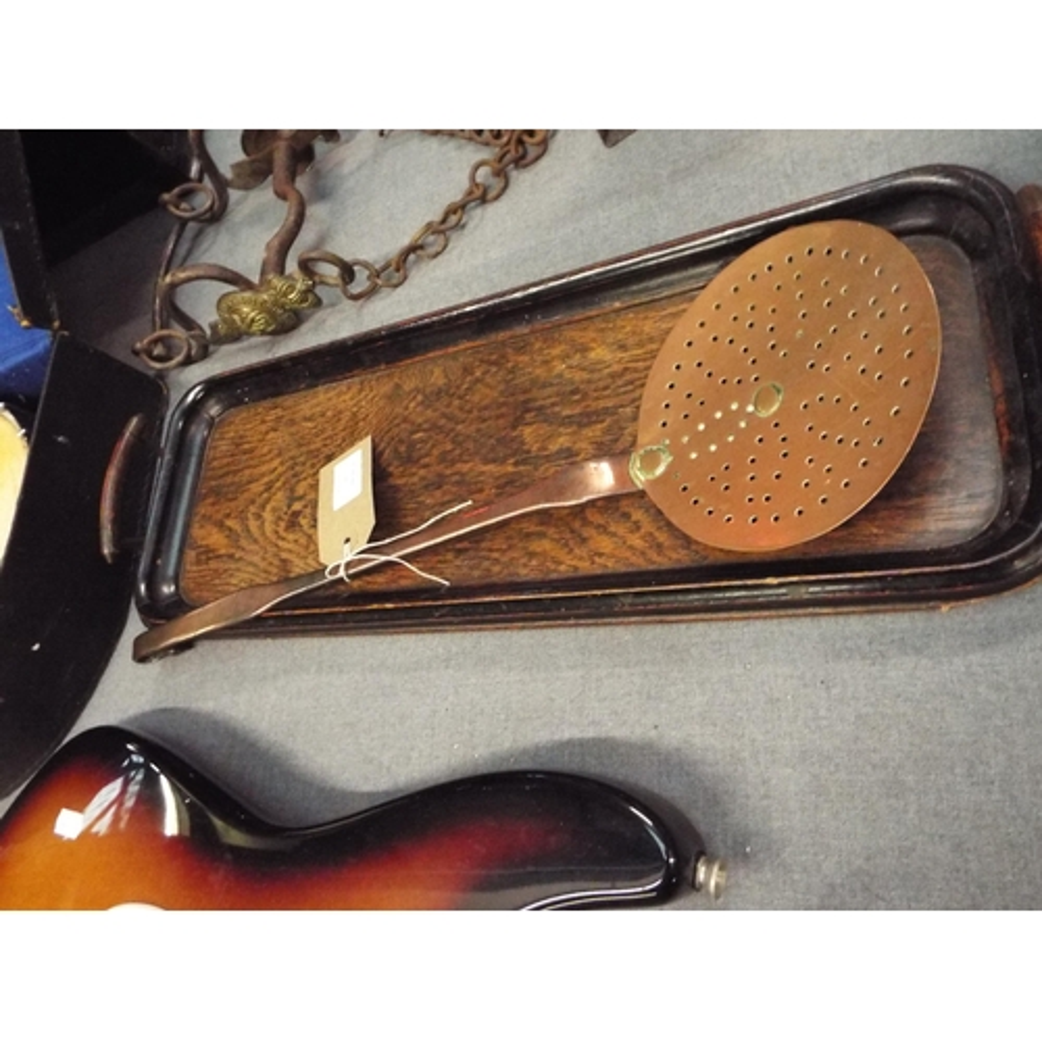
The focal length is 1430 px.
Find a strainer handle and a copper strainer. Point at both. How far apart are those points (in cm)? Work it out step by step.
Strainer handle: pixel (409, 544), depth ≈ 86.3 cm
Copper strainer: pixel (734, 409), depth ≈ 77.9 cm
Difference across the image ≈ 19.8 cm
Depth difference = 86.3 - 77.9 = 8.4 cm
Total distance = √(difference across the image² + depth difference²) = √(19.8² + 8.4²) = 21.5 cm
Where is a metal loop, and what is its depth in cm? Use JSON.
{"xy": [171, 349], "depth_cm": 113.5}
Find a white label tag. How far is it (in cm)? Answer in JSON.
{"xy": [346, 503], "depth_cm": 90.0}
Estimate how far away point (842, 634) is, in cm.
79.7
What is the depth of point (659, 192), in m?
0.980
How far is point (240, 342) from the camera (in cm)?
112.0
